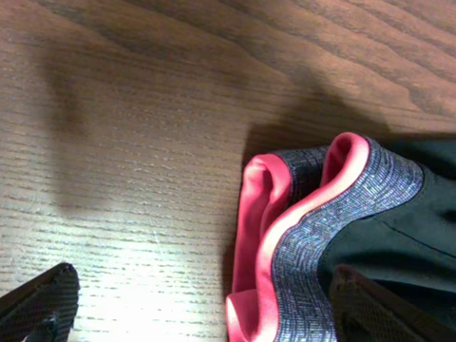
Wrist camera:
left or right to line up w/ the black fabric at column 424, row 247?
right
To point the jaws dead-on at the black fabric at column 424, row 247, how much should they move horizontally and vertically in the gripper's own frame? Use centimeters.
right 14.1 cm and down 5.4 cm
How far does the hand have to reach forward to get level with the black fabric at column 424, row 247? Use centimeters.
around 8.0 cm
